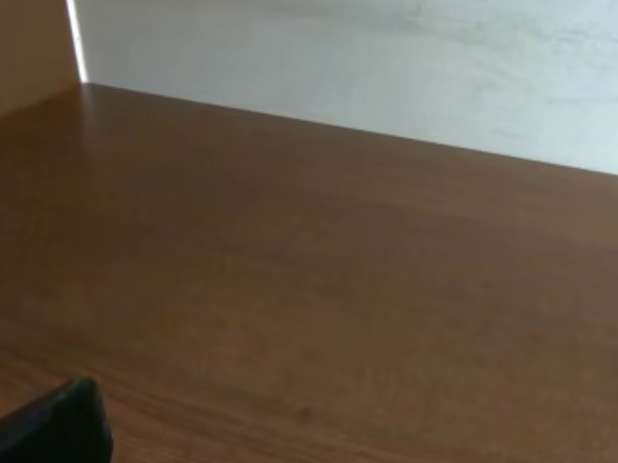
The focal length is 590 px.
> Measure the straight-line distance from the point at (597, 150) to the white wall at (541, 20).
0.146 m
> Measure the straight-line distance from the point at (22, 245) to the point at (521, 145).
0.460 m
> Measure the straight-line distance from the point at (355, 76) to the point at (343, 267).
0.277 m
> Measure the straight-line distance from the point at (530, 290) to the point at (582, 271).
0.054 m
> Check whether the distance from the camera to the point at (582, 271) exceeds 0.8 m.
no
> Range to the point at (343, 267)?
0.430 m
> Between the point at (355, 76) and the white wall at (541, 20), which is further from where the shot was taken?
the point at (355, 76)
> Going by depth from the camera, is the point at (22, 245) the nearer one relative to the point at (597, 150)?
yes
